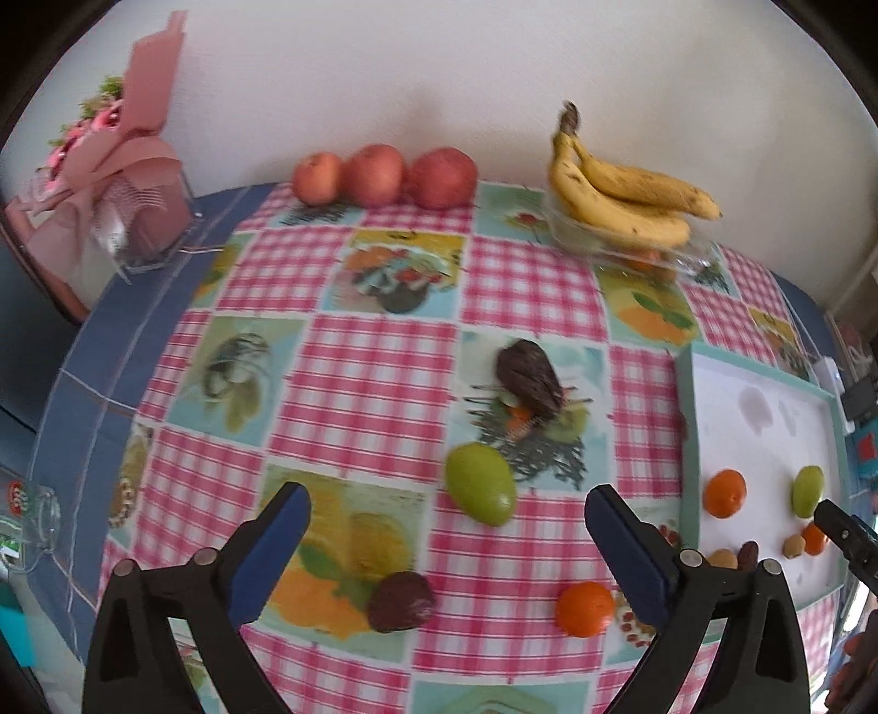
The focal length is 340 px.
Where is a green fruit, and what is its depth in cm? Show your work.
Pixel: (479, 492)
Edges: (454, 503), (508, 466)
Apparent size = sqrt((508 - 454)^2 + (503 - 466)^2) = 65 px
Actual size: about 3.6 cm
Depth = focal length * actual size / apparent size = 340 * 3.6 / 65 = 18.8 cm
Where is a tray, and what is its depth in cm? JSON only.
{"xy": [690, 416], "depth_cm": 19.7}
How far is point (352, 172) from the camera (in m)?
0.306
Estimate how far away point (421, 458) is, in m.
0.214
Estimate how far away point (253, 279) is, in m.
0.286
